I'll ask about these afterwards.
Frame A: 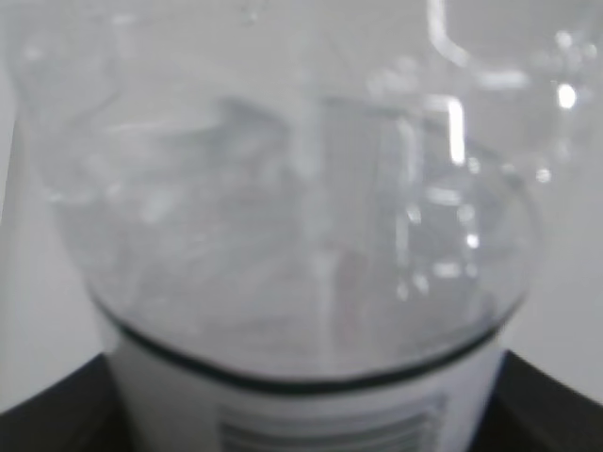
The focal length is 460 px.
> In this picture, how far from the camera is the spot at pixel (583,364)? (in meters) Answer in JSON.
{"result_m": 0.249}
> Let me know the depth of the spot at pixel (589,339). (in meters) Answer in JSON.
{"result_m": 0.254}
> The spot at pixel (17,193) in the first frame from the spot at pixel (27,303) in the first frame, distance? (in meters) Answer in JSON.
{"result_m": 0.105}
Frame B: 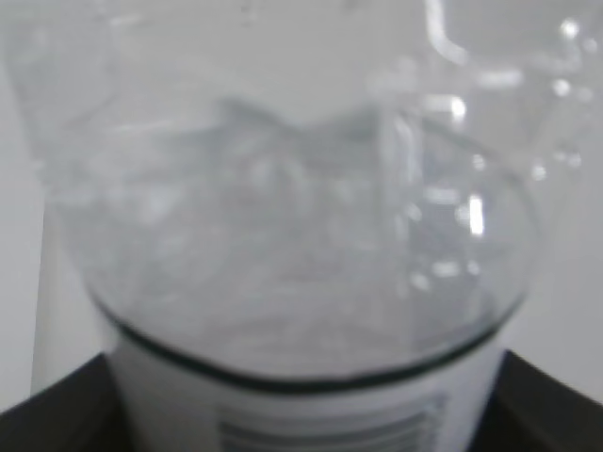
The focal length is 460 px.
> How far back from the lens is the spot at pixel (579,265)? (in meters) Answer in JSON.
{"result_m": 0.304}
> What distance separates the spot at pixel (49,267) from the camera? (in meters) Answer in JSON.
{"result_m": 0.435}
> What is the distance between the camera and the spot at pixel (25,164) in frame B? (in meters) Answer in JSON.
{"result_m": 0.432}
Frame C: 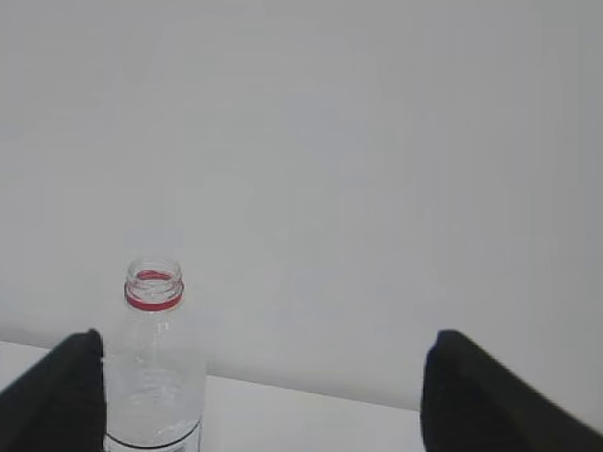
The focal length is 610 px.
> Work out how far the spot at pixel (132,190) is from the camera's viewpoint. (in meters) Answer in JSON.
{"result_m": 0.517}
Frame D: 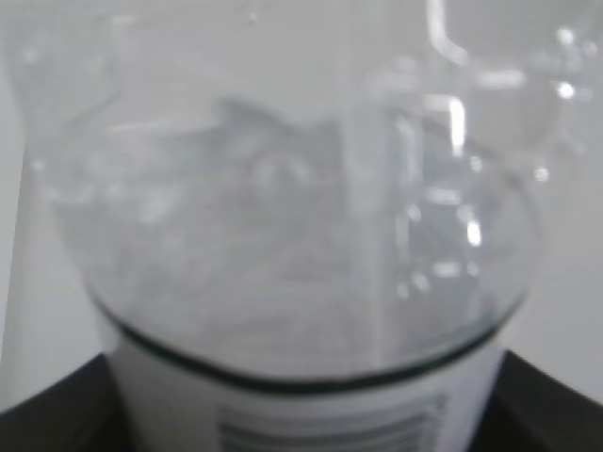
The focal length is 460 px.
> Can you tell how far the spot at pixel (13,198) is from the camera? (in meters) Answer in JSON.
{"result_m": 0.444}
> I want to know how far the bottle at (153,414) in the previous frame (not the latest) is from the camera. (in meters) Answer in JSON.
{"result_m": 0.344}
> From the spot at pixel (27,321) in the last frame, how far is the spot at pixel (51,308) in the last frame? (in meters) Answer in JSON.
{"result_m": 0.024}
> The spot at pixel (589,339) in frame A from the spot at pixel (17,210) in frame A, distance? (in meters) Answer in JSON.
{"result_m": 0.451}
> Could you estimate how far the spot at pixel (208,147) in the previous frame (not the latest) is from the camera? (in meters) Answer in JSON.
{"result_m": 0.492}
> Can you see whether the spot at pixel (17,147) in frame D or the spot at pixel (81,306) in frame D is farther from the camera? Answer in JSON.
{"result": "spot at pixel (17,147) in frame D"}
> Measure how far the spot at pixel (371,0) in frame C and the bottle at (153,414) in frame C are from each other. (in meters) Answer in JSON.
{"result_m": 0.304}
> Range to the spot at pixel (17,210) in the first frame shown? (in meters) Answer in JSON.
{"result_m": 0.420}
